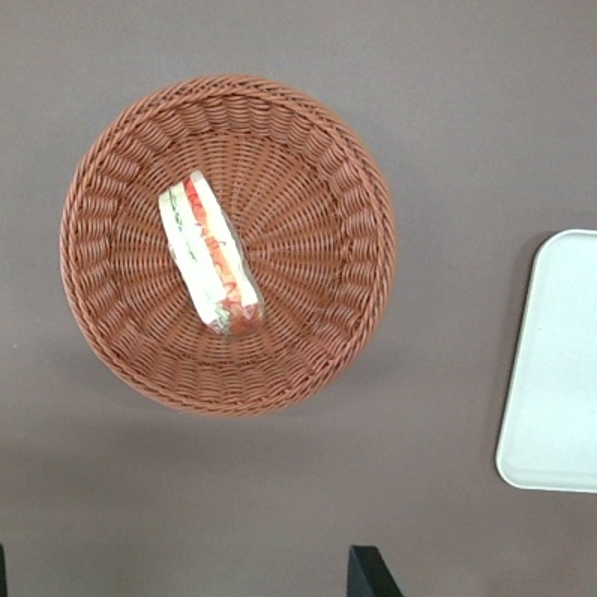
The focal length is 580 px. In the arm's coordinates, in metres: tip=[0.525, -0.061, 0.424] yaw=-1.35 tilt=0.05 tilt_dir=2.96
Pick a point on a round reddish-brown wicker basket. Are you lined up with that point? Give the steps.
Round reddish-brown wicker basket: at (341, 333)
Where the gripper would land: (218, 331)
Gap right in the picture ≈ 0.115 m
Gap up in the picture ≈ 0.001 m
Picture right, in the arm's axes = (cos(yaw), sin(yaw)) = (cos(-1.35), sin(-1.35)) = (0.219, -0.976)
Picture up, in the arm's axes = (-sin(yaw), cos(yaw)) = (0.976, 0.219)
Move = gap right × picture right + gap up × picture up = 0.115 × (0.219, -0.976) + 0.001 × (0.976, 0.219) = (0.026, -0.112) m
New position = tip + move = (0.525, -0.061) + (0.026, -0.112) = (0.551, -0.173) m
Length of the move = √(0.026² + (-0.112)²) = 0.115 m
Lined up (within 0.02 m)? 0.115 ≥ 0.02, so no
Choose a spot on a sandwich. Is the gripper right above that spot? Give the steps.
Sandwich: at (207, 252)
Where the gripper would land: (218, 331)
Gap right in the picture ≈ -0.004 m
Gap up in the picture ≈ 0.078 m
Picture right, in the arm's axes = (cos(yaw), sin(yaw)) = (cos(-1.35), sin(-1.35)) = (0.219, -0.976)
Picture up, in the arm's axes = (-sin(yaw), cos(yaw)) = (0.976, 0.219)
Move = gap right × picture right + gap up × picture up = -0.004 × (0.219, -0.976) + 0.078 × (0.976, 0.219) = (0.075, 0.021) m
New position = tip + move = (0.525, -0.061) + (0.075, 0.021) = (0.600, -0.040) m
Length of the move = √(0.075² + 0.021²) = 0.078 m
Lined up (within 0.02 m)? 0.078 ≥ 0.02, so no
